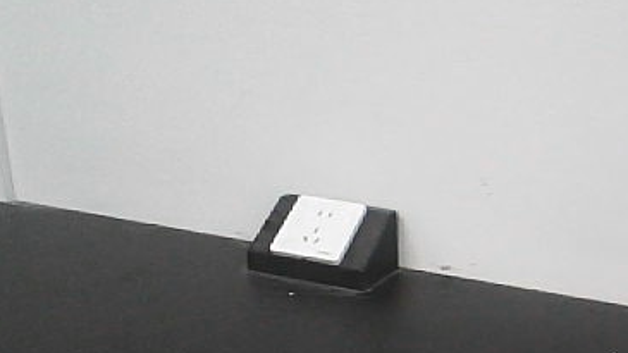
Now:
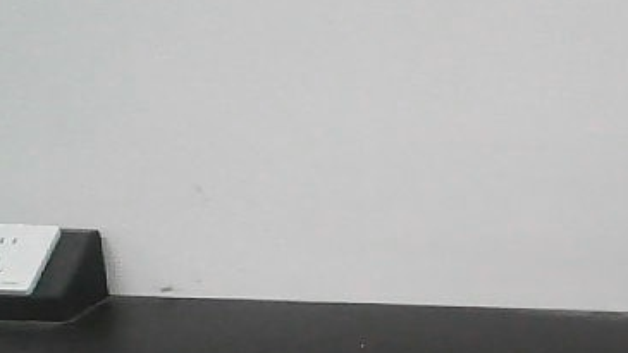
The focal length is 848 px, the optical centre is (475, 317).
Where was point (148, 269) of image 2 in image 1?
[433, 248]
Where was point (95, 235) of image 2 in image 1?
[393, 214]
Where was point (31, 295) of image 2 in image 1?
[340, 265]
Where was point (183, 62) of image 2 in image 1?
[485, 68]
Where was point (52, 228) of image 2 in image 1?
[360, 206]
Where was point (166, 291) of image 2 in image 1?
[445, 269]
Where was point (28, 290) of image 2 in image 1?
[337, 260]
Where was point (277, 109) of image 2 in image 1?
[564, 116]
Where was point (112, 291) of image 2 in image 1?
[401, 265]
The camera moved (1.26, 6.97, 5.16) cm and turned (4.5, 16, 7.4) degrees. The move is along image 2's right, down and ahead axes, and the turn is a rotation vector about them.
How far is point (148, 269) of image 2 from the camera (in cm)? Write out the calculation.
Same point in image 1: (433, 248)
Lens distortion: small
Corrected for the turn = (433, 248) rotated by (-4.5, -16, -7.4) degrees = (182, 335)
Shift in y = 335 - 269 = 66 px
Pixels from centre = 335 - 317 = 18 px
Depth = (focal length · move down - pixels from centre · move ahead) / shift = (848 · 6.97 - 18 · 5.16) / 66 = (5910.56 - 92.88) / 66 = 5817.68 / 66 = 88.1 cm
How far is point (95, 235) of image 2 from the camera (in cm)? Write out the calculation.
Same point in image 1: (393, 214)
Lens distortion: small
Corrected for the turn = (393, 214) rotated by (-4.5, -16, -7.4) degrees = (133, 305)
Shift in y = 305 - 235 = 70 px
Pixels from centre = 305 - 317 = -12 px
Depth = (focal length · move down - pixels from centre · move ahead) / shift = (848 · 6.97 - (-12) · 5.16) / 70 = (5910.56 - (-61.92)) / 70 = 5972.48 / 70 = 85.3 cm
